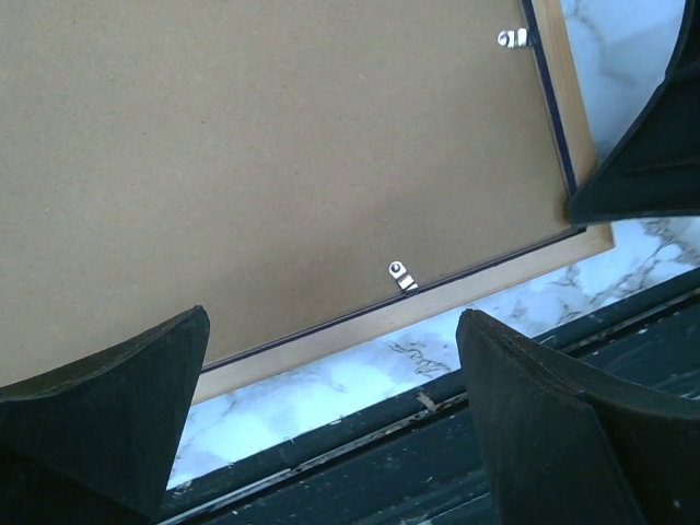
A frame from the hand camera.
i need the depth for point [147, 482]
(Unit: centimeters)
10.4 centimeters.
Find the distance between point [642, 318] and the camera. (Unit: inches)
11.0 inches.
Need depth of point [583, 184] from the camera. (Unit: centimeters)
24.9 centimeters.
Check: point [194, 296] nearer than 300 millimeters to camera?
Yes.
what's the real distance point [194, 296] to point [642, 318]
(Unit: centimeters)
28.3 centimeters.
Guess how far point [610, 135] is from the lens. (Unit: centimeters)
25.4 centimeters.
